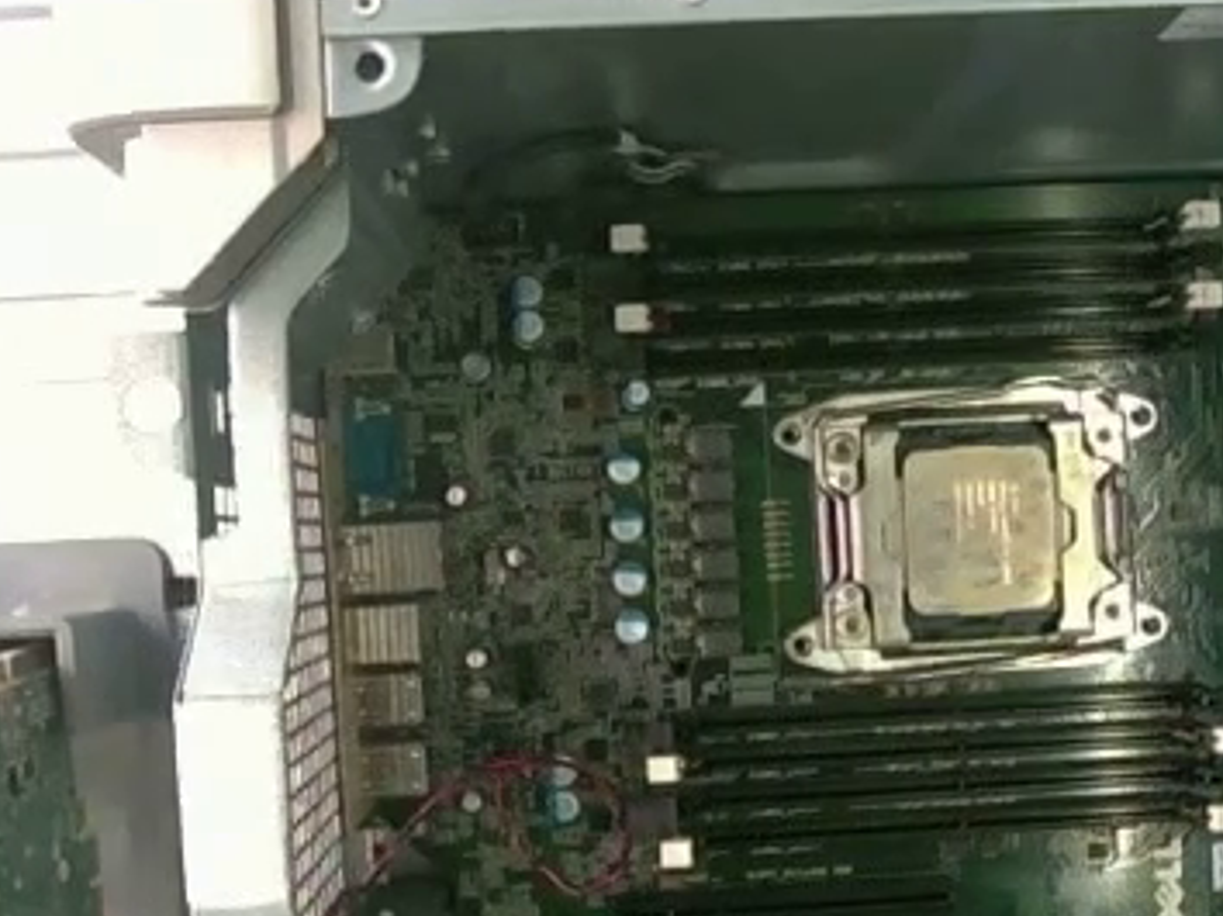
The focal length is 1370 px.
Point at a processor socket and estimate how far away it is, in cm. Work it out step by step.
Location: (979, 523)
Edges: (818, 535), (1125, 519)
Apparent span = √((1125 − 818)² + (535 − 519)²) = 307 px
Real span ≈ 8.1 cm
Distance from the camera = focal length × real span ÷ apparent span = 1370 × 8.1 ÷ 307 = 36.1 cm
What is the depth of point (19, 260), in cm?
37.2
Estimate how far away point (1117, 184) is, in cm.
35.8
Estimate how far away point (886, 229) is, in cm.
35.7
